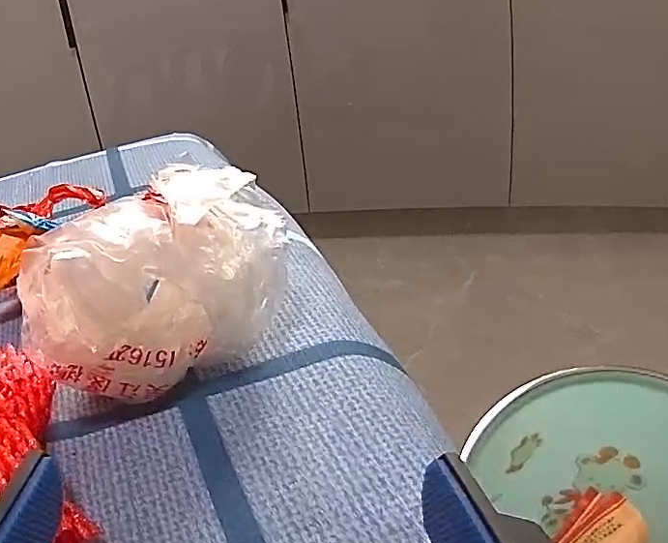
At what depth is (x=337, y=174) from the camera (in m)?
1.210

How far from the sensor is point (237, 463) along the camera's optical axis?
185 millimetres

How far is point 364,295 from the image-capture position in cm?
114.0

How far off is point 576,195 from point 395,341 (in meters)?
0.537

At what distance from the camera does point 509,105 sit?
111.1 centimetres

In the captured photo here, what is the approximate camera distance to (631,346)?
0.957 m

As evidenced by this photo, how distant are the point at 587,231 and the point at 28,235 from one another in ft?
4.039

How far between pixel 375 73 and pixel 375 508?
103.3cm

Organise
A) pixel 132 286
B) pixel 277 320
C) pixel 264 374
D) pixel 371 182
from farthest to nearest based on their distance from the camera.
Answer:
1. pixel 371 182
2. pixel 277 320
3. pixel 264 374
4. pixel 132 286

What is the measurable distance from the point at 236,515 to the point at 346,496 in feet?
0.110

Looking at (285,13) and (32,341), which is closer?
(32,341)

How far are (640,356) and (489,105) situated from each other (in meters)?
0.544

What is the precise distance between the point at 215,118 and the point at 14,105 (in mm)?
452

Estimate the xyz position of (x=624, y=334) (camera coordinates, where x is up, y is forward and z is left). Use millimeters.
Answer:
(-104, 987, -529)

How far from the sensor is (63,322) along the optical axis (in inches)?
7.30

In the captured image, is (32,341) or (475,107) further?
(475,107)

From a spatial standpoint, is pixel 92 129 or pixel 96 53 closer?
pixel 96 53

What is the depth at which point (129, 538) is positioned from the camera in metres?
0.159

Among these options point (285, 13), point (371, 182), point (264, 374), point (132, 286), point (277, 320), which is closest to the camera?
point (132, 286)

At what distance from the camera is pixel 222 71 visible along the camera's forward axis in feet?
3.600

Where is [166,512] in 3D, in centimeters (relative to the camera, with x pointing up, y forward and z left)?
(-7.4, 16.8, 5.0)

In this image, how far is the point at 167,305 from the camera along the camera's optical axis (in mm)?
193

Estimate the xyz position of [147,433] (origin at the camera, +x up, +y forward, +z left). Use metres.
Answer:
(-0.057, 0.199, 0.066)
